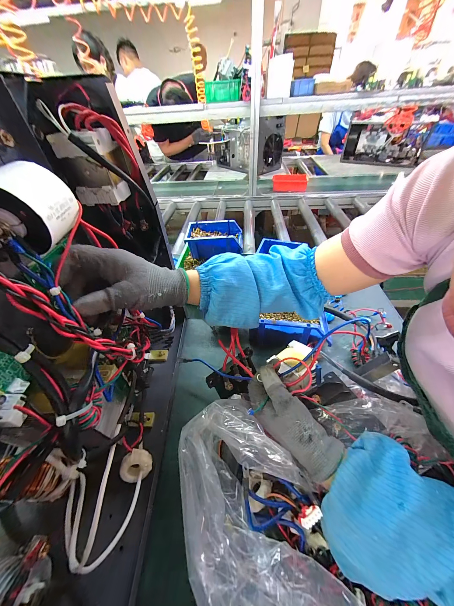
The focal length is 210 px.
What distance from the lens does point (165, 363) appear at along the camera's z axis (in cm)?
44.8

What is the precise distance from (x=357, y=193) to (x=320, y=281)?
4.070ft

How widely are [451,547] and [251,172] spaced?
1.336 metres

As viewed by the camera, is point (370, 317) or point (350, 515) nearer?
point (350, 515)

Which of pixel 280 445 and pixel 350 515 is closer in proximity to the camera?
pixel 350 515

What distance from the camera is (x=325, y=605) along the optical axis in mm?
196

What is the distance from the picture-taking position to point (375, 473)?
0.218m

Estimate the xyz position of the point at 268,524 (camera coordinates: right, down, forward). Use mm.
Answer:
(47, 250, 238)

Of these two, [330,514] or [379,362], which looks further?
[379,362]

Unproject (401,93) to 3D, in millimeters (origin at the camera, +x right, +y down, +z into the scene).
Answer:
(739, -888, 894)

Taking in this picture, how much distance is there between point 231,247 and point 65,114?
0.420m

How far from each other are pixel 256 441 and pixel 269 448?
0.056 feet

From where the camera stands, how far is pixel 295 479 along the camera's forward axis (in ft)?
0.804

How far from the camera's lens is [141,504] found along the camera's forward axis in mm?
302

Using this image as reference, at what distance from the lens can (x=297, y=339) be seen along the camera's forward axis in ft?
1.460

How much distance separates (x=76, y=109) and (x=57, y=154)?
0.055m

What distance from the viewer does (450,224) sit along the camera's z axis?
183mm

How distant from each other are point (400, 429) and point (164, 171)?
2.196m

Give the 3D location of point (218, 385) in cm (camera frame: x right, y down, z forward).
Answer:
(-1.5, 14.3, 36.3)

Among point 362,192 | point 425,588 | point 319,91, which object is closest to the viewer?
point 425,588

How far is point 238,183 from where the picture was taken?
137.4cm

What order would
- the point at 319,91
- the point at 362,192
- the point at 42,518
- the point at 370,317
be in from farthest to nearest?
the point at 362,192, the point at 319,91, the point at 370,317, the point at 42,518

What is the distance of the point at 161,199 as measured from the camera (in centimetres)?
124.0
